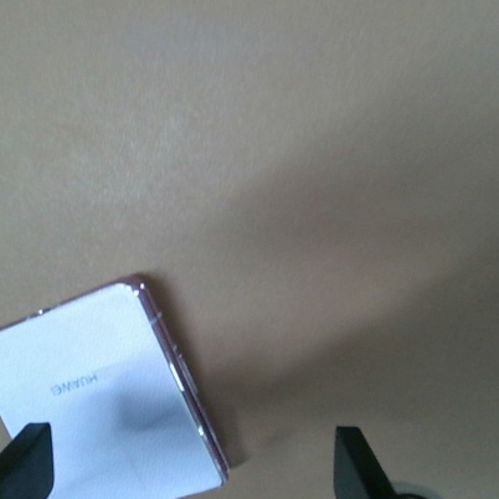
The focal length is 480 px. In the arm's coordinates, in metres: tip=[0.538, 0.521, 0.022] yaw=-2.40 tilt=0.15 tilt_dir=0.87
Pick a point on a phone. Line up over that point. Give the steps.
Phone: at (93, 366)
Where the gripper would land: (213, 404)
Gap right in the image ≈ -0.043 m
Gap up in the image ≈ 0.019 m
Image right, in the arm's axes = (cos(yaw), sin(yaw)) = (cos(-2.40), sin(-2.40)) = (-0.737, -0.675)
Image up, in the arm's axes = (-sin(yaw), cos(yaw)) = (0.675, -0.737)
Move = gap right × image right + gap up × image up = -0.043 × (-0.737, -0.675) + 0.019 × (0.675, -0.737) = (0.045, 0.015) m
Goal = tip + move = (0.538, 0.521) + (0.045, 0.015) = (0.583, 0.536) m
Length of the move = √(0.045² + 0.015²) = 0.047 m
Already lined up (within 0.02 m)? 0.047 ≥ 0.02, so no
